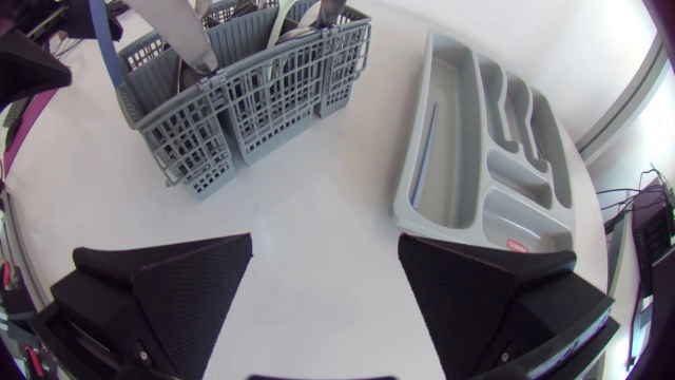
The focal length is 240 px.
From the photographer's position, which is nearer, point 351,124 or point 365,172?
point 365,172

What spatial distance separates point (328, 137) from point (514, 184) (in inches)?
9.68

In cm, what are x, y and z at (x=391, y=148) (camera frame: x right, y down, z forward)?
(7.2, -3.3, 26.1)

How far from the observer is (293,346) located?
0.157 m

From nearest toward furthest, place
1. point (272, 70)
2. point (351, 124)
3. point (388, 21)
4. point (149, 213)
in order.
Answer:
point (272, 70) < point (149, 213) < point (351, 124) < point (388, 21)

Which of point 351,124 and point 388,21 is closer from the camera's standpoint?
point 351,124

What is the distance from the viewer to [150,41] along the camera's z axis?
0.167 m

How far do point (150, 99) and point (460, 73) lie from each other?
451mm

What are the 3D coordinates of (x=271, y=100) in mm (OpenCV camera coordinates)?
(-47, -65, 191)

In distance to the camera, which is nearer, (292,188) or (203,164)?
(203,164)

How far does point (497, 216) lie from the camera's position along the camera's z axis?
22.5 cm

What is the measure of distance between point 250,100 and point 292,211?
0.103 metres

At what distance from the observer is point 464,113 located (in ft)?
0.953

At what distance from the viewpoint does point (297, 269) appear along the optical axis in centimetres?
19.0

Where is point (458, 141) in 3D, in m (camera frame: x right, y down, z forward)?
(0.168, -0.046, 0.275)

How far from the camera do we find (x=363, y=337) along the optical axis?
0.543 ft

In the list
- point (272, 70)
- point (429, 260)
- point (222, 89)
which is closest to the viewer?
point (429, 260)

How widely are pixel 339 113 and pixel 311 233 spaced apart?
0.485ft

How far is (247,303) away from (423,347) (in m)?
0.159

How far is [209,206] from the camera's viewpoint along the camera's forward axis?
0.681ft

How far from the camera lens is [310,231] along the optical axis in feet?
0.680

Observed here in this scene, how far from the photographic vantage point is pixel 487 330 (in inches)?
1.60

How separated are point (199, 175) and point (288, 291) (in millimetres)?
122
